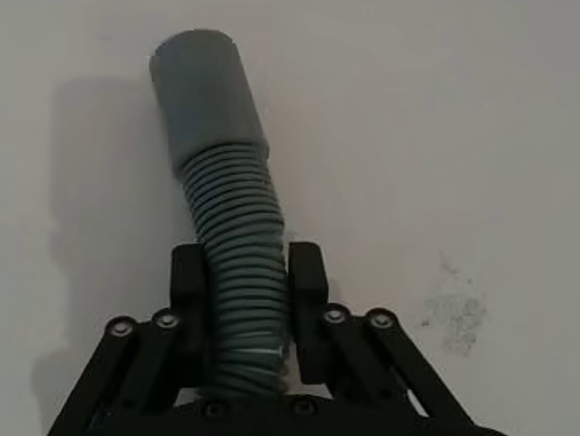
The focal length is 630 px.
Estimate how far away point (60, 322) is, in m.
0.167
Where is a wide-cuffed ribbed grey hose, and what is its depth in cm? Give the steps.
Location: (223, 186)
Opposite edges: (192, 219), (279, 205)
Span in pixels = √((279 - 192)² + (219 - 205)²) = 88 px
Real span ≈ 2.4 cm
Depth = focal length · real span / span in pixels = 630 · 2.4 / 88 = 17.2 cm
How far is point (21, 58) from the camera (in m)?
0.204
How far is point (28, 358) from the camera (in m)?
0.165
